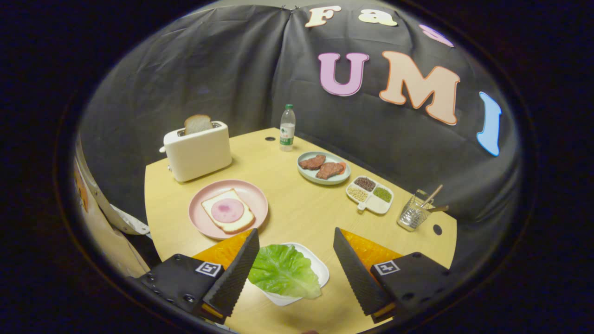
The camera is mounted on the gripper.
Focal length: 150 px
- Would you say the spot at pixel <273, 243> lies more than 10 centimeters from where the camera is? Write 1 for yes and 0 for no.
= 1
- Would you say the toaster near <197, 150> lies more than 70 centimeters from where the camera is? Write 1 for yes and 0 for no.
= 0
- Would you say the spot at pixel <213, 151> lies more than 20 centimeters from where the camera is? Write 1 for yes and 0 for no.
= 1
- Would you say the spot at pixel <227, 185> lies more than 68 centimeters from where the camera is? Write 1 for yes and 0 for no.
= 0
